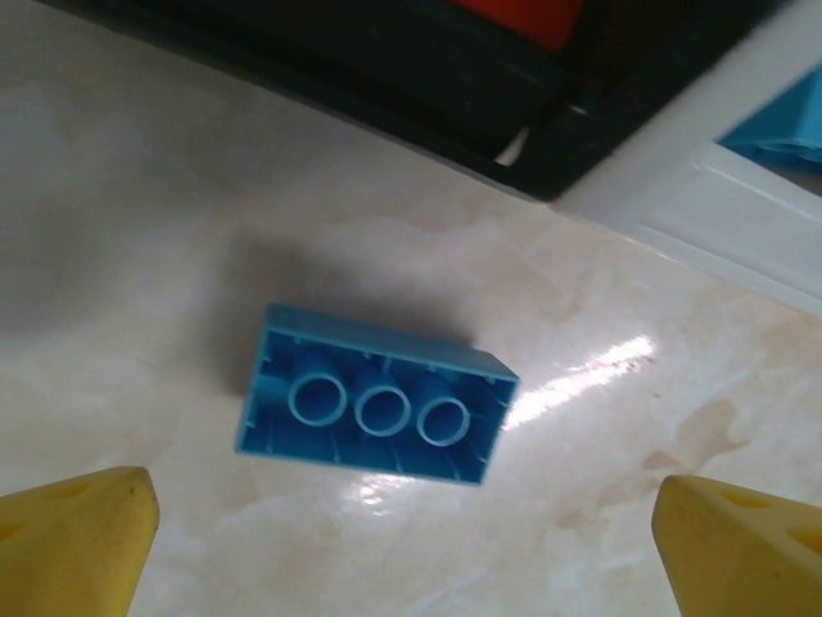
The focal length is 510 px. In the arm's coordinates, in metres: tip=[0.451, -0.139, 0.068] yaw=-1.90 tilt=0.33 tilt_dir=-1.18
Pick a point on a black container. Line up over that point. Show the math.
Black container: at (424, 77)
Spot straight below the gripper: (375, 426)
Offset right in the image: about 0.005 m
Offset up in the image: about 0.075 m
Image right, in the arm's axes = (cos(yaw), sin(yaw)) = (cos(-1.90), sin(-1.90)) = (-0.323, -0.946)
Image up, in the arm's axes = (-sin(yaw), cos(yaw)) = (0.946, -0.323)
Move = offset right * image right + offset up * image up = 0.005 * (-0.323, -0.946) + 0.075 * (0.946, -0.323) = (0.069, -0.029) m
New position = tip + move = (0.451, -0.139) + (0.069, -0.029) = (0.520, -0.168) m
Distance to move = sqrt(0.069^2 + (-0.029)^2) = 0.075 m
Lined up already (within 0.02 m)? 0.075 >= 0.02, so no
